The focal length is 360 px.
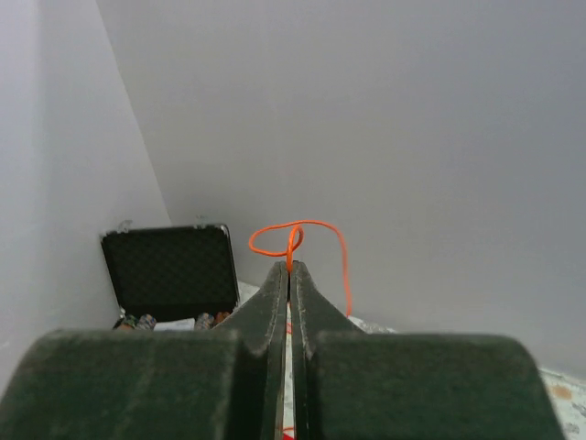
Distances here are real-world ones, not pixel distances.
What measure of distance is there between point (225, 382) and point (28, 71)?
2.721 ft

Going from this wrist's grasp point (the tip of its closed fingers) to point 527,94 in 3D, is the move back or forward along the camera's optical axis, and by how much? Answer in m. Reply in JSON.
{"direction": "forward", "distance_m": 0.339}

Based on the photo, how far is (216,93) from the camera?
73.2cm

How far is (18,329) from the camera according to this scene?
706 millimetres

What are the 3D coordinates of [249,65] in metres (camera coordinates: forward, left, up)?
(0.667, 0.082, 0.294)

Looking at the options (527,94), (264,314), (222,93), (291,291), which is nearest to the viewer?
(264,314)

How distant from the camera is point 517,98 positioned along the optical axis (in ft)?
1.628

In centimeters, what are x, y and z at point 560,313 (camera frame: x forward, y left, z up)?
(61.8, -46.5, -15.6)

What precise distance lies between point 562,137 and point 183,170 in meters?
0.758

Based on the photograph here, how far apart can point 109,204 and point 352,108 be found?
59.5 cm

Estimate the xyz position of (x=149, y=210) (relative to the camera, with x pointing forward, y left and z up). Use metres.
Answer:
(0.940, 0.376, 0.036)

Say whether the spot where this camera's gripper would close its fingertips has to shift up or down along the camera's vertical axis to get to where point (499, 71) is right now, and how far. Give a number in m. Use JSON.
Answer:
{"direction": "up", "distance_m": 0.230}

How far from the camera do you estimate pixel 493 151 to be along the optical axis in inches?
21.45

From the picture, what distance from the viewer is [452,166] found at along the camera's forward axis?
0.585 metres

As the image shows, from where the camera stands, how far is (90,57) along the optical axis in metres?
0.738

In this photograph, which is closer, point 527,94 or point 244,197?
point 527,94

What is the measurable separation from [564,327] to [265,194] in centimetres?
62.2

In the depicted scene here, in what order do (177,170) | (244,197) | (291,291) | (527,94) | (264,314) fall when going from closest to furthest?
(264,314)
(291,291)
(527,94)
(244,197)
(177,170)

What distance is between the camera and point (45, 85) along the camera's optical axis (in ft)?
2.211

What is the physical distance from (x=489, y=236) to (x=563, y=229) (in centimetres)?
10.4

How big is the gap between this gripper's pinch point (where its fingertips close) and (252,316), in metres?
0.062

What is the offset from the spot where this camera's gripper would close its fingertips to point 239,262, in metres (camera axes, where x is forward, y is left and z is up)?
(0.819, 0.143, -0.084)

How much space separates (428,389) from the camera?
0.031 m

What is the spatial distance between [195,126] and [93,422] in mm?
833

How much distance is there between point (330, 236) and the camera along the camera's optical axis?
0.780 m

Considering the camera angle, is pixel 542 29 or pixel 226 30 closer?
pixel 542 29

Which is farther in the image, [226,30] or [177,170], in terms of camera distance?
[177,170]
